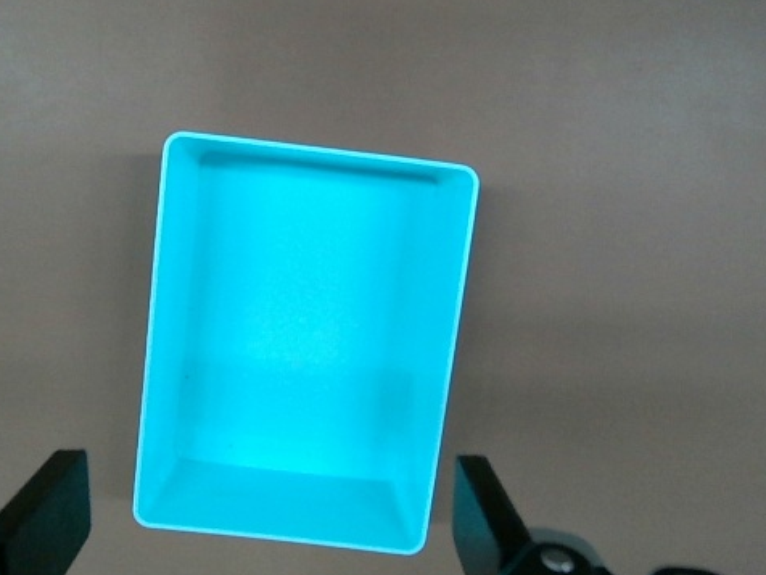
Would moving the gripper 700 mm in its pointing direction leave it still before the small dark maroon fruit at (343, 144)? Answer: no small dark maroon fruit in view
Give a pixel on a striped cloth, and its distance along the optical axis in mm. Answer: can't see any striped cloth
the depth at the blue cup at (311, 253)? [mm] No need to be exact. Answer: no blue cup visible
